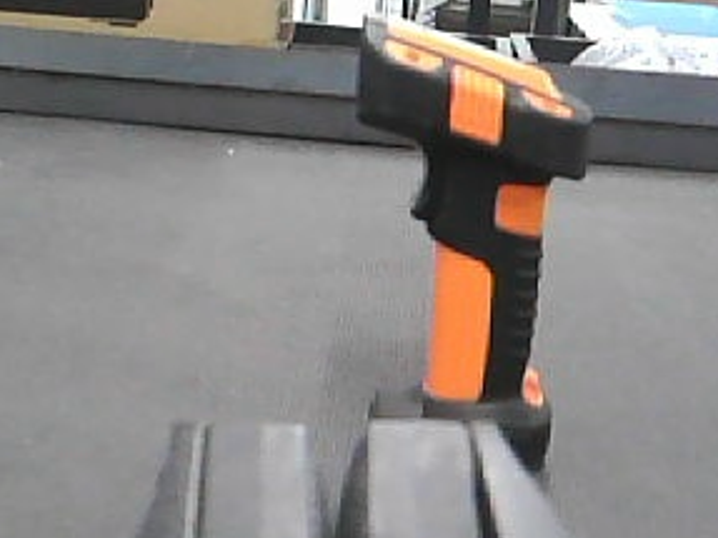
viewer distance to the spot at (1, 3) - 1.10 meters
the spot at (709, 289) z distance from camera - 0.78 meters
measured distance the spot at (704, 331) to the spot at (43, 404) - 0.37 meters
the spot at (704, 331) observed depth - 0.71 meters
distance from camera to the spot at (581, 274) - 0.79 meters
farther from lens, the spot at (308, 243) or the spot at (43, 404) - the spot at (308, 243)
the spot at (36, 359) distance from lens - 0.61 meters
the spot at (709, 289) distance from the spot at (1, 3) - 0.68 meters
